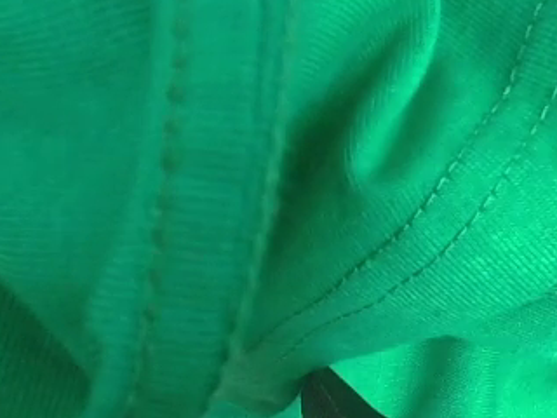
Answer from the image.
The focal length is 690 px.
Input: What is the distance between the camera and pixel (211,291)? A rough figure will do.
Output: Looks like 3in.
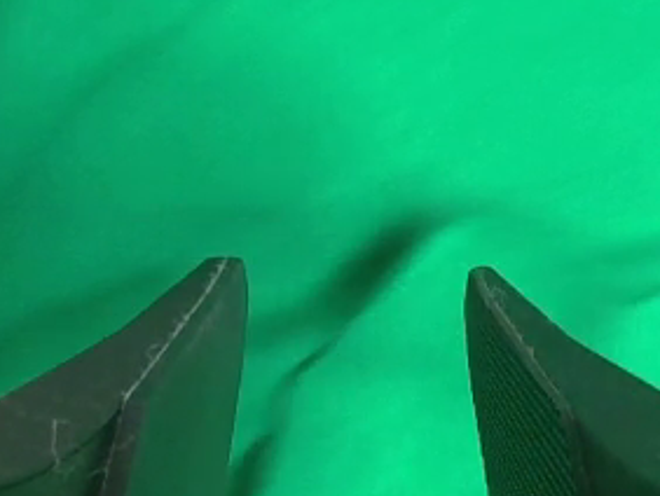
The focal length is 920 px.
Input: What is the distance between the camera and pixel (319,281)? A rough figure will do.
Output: Looks like 7in.
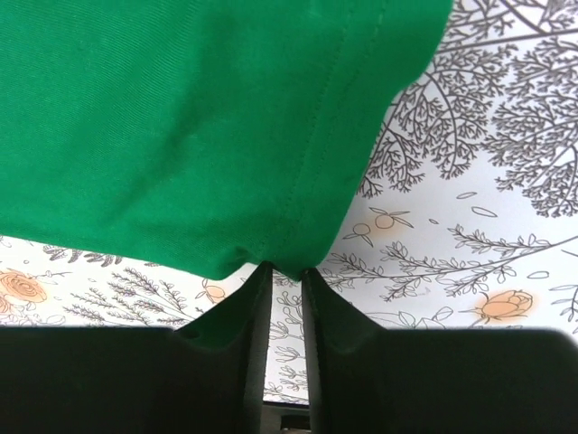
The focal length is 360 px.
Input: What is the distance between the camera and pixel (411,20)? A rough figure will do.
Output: Looks like 3in.
